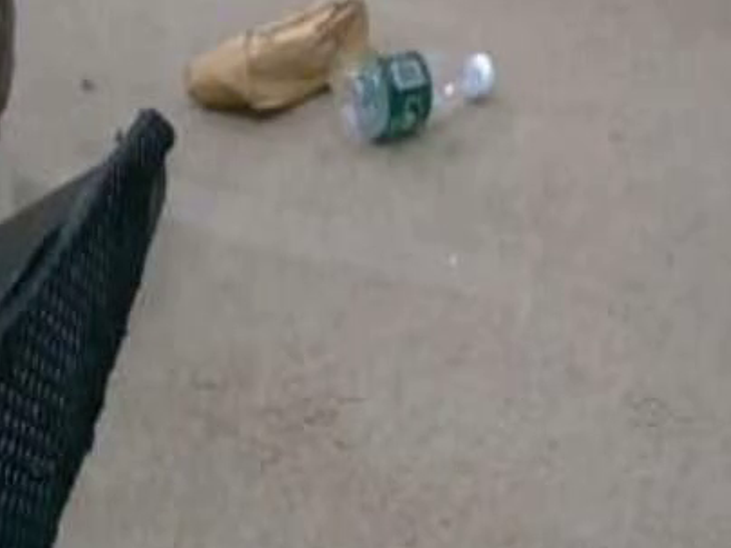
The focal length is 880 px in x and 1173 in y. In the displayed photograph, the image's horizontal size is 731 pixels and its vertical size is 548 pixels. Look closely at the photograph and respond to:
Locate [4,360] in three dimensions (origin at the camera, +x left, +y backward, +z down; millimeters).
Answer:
(32, -85, 6)

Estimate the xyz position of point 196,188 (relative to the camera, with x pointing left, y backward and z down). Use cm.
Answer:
(14.5, -81.2, -5.7)

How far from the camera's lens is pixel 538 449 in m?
0.59

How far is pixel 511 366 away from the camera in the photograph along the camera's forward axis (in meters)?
0.65

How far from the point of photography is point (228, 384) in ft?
2.11

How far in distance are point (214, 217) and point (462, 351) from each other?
24.5 cm

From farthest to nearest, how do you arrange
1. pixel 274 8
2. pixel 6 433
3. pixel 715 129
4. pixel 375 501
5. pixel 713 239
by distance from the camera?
1. pixel 274 8
2. pixel 715 129
3. pixel 713 239
4. pixel 375 501
5. pixel 6 433

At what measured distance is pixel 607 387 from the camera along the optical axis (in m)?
0.64

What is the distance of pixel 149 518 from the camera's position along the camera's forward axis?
1.853ft

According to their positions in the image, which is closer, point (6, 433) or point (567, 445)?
point (6, 433)

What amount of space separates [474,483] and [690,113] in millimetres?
501

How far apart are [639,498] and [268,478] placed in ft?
0.78

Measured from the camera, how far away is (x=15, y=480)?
8.8 cm

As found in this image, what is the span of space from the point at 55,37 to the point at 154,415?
51.7 cm

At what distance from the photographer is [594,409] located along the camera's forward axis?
62.0cm

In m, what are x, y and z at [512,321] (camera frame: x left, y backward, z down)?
(-0.117, -0.688, 0.028)

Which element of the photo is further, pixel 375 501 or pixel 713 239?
pixel 713 239

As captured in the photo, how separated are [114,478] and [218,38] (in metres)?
0.52

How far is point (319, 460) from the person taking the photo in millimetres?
594

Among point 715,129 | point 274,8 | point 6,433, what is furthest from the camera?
point 274,8

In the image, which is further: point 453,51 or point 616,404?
point 453,51

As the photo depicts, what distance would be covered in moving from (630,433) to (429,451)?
5.48 inches

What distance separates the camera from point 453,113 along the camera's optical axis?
2.991 feet
